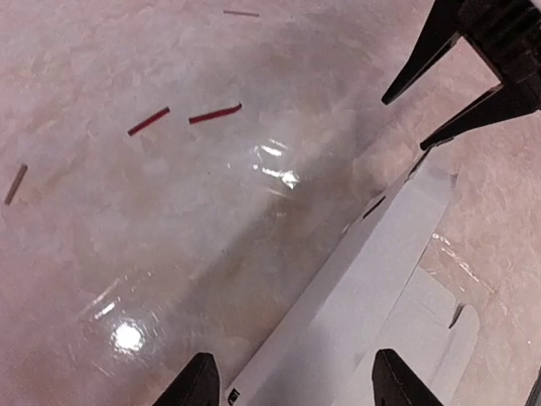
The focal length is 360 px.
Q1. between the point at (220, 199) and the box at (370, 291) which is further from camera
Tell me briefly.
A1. The point at (220, 199) sits farther back.

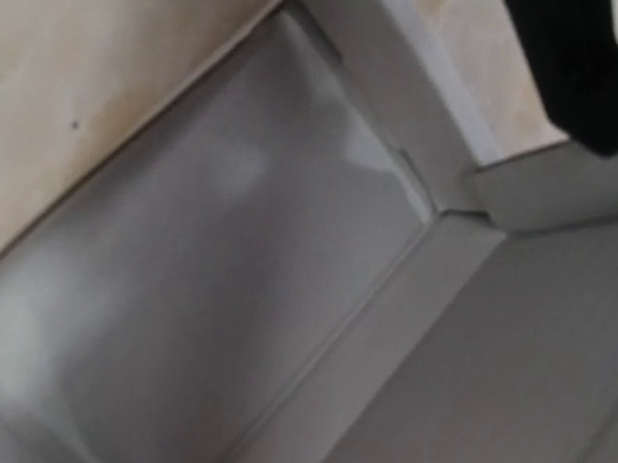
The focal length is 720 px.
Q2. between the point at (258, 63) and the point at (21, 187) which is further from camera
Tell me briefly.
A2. The point at (258, 63) sits farther back.

